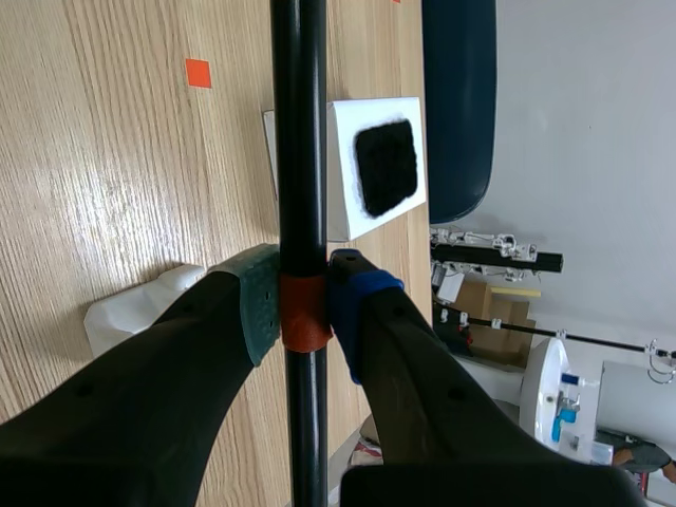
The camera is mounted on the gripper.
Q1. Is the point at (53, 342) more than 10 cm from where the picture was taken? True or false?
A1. true

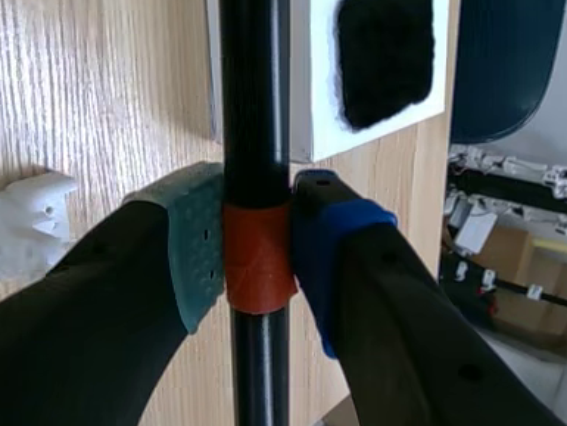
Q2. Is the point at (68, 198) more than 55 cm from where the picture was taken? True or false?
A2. false

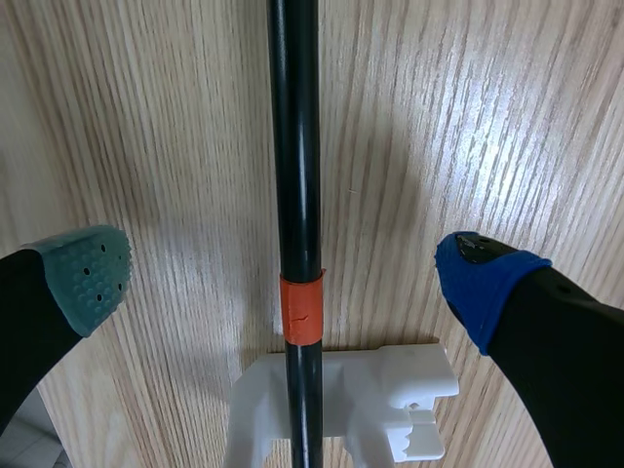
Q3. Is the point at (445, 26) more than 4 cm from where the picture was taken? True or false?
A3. true

